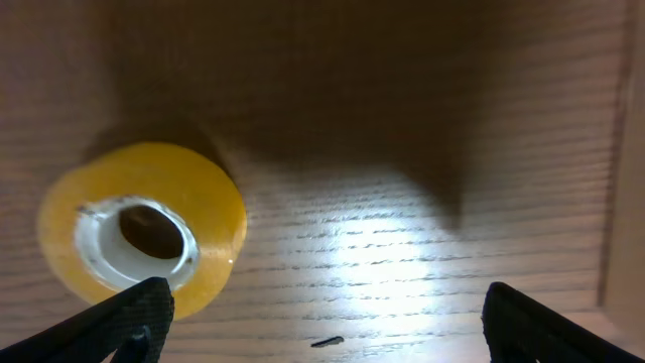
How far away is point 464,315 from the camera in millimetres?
124

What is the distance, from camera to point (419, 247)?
11.4 cm

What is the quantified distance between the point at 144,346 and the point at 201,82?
74 millimetres

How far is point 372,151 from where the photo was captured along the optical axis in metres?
0.10

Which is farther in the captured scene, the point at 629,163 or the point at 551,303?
the point at 551,303

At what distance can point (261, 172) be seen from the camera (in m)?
0.10

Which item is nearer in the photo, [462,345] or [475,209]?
[475,209]

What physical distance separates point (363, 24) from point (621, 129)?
83 mm

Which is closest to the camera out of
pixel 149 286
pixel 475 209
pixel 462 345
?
pixel 149 286

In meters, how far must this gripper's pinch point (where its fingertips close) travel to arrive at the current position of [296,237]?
0.03

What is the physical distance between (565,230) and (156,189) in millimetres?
130

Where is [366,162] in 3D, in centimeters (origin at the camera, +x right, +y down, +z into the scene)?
(1.3, -0.6, 10.3)

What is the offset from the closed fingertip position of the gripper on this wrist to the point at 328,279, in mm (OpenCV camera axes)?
(2, 2, 24)

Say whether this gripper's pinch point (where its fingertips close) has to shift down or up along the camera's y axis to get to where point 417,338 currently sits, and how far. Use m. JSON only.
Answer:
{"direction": "down", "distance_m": 0.028}

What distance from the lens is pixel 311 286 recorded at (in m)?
0.12

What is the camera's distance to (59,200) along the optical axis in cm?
8.9

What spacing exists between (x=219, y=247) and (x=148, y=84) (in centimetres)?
5.2

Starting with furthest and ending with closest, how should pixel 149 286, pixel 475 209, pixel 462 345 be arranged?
pixel 462 345 → pixel 475 209 → pixel 149 286

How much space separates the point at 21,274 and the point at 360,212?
0.13 metres

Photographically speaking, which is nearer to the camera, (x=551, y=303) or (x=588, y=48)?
(x=588, y=48)

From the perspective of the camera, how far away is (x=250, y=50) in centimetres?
9.2

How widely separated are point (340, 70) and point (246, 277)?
8.0cm

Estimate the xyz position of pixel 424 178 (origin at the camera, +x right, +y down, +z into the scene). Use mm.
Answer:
(32, -1, 105)

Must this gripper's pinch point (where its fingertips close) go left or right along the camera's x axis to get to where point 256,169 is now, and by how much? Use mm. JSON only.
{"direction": "left", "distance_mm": 21}

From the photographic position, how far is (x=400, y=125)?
0.324 feet

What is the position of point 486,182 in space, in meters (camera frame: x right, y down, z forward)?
(0.052, 0.000, 0.105)

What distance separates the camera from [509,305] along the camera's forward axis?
0.270 feet
